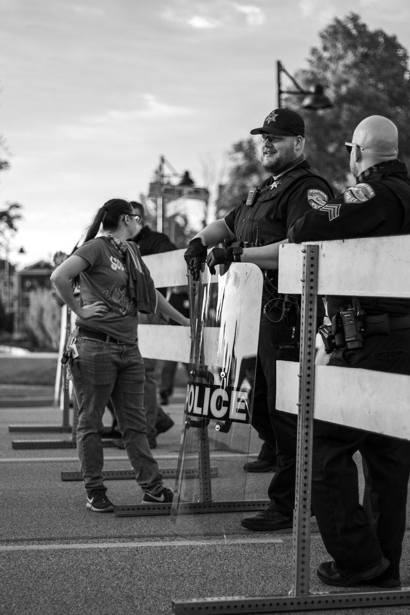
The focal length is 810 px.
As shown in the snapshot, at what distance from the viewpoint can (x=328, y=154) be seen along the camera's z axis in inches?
1502

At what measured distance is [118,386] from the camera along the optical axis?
5.12 meters

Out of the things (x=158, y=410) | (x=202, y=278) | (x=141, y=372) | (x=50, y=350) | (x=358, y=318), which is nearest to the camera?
(x=358, y=318)

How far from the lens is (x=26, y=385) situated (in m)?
16.1

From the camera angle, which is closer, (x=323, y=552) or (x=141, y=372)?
(x=323, y=552)

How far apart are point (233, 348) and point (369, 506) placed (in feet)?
3.23

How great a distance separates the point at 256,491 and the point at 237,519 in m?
1.14

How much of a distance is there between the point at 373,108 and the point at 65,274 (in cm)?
3546

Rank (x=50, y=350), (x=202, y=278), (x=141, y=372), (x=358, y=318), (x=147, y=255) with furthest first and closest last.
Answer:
1. (x=50, y=350)
2. (x=147, y=255)
3. (x=141, y=372)
4. (x=202, y=278)
5. (x=358, y=318)

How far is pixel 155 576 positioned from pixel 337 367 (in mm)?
1301

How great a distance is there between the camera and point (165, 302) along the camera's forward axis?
561cm

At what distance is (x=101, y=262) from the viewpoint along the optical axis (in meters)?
5.08

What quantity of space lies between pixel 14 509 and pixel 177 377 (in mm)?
12422

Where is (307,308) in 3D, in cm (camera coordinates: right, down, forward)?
(43, 0, 337)

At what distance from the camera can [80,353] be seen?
5015mm

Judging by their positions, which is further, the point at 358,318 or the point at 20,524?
the point at 20,524

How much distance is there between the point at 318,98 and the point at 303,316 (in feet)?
46.2

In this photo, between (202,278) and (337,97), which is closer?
(202,278)

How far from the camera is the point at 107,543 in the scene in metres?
4.23

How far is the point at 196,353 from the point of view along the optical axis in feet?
13.9

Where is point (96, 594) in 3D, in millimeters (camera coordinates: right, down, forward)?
(-457, 1212, 3422)

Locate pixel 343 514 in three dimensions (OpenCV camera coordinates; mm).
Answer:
(602, 905, 3535)

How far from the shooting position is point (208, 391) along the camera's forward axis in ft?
13.3
